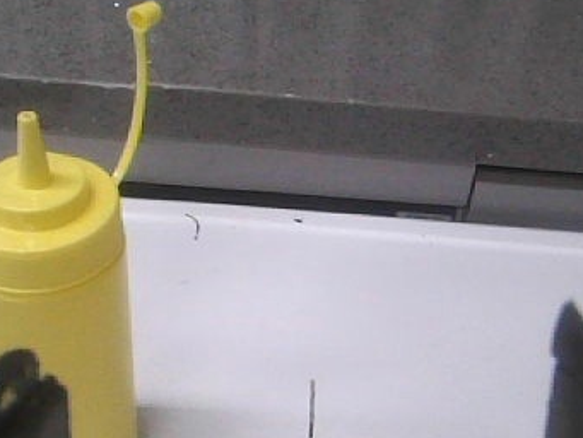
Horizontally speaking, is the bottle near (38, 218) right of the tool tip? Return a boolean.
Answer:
false
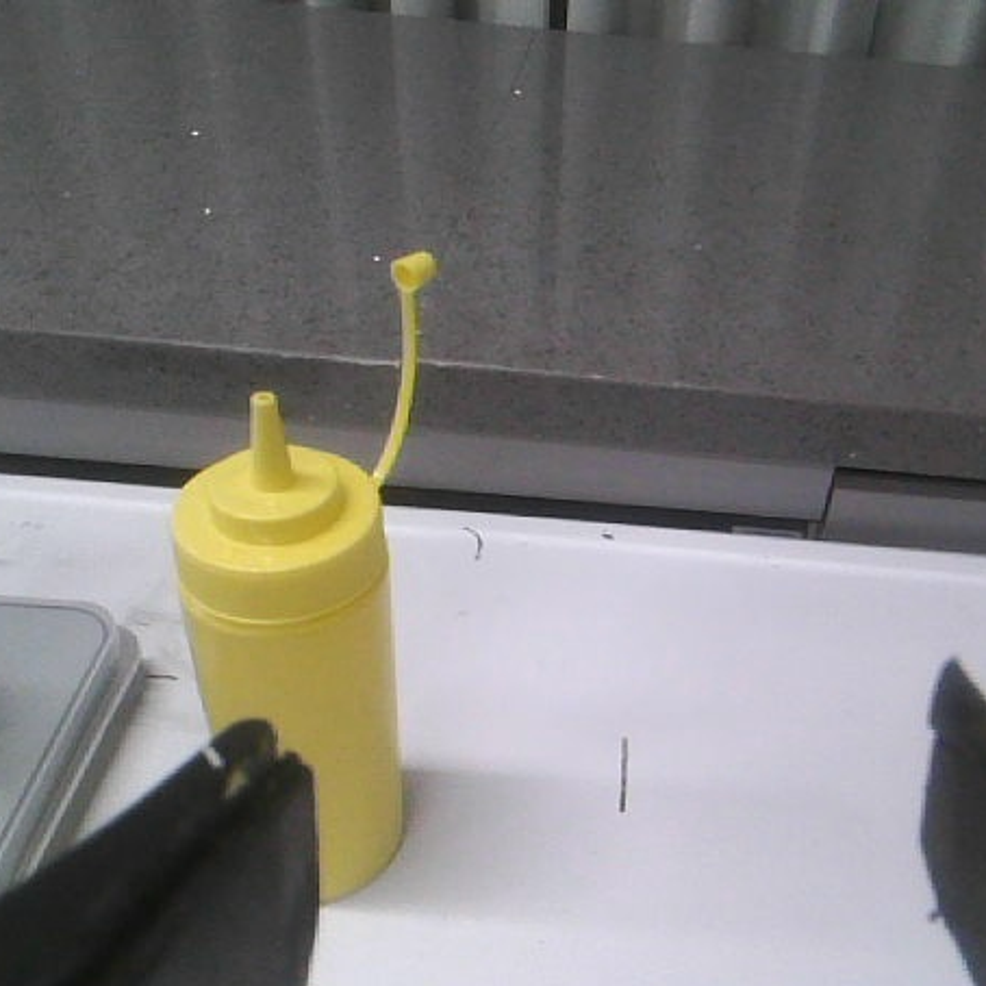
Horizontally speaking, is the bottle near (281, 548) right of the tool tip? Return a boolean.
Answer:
false
